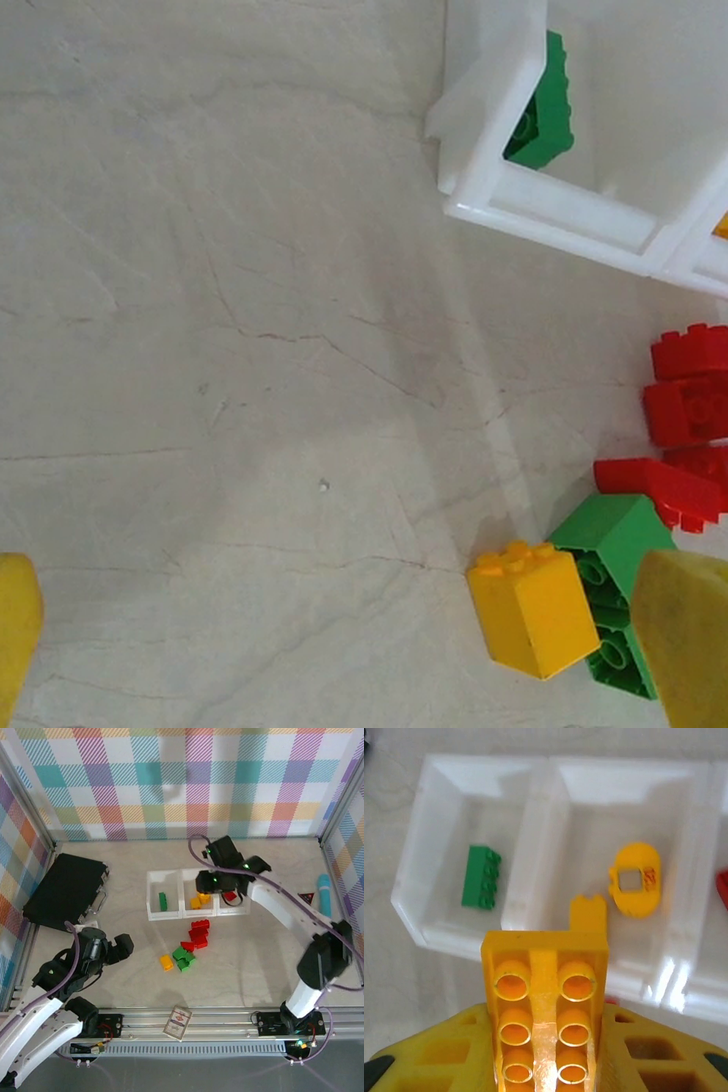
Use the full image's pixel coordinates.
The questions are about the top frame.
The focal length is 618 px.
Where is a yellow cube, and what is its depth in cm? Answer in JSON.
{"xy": [535, 606], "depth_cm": 23.4}
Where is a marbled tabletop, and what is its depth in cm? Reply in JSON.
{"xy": [151, 288], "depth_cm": 23.5}
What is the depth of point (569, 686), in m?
0.269
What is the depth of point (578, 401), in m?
0.305
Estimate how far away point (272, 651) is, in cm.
22.3
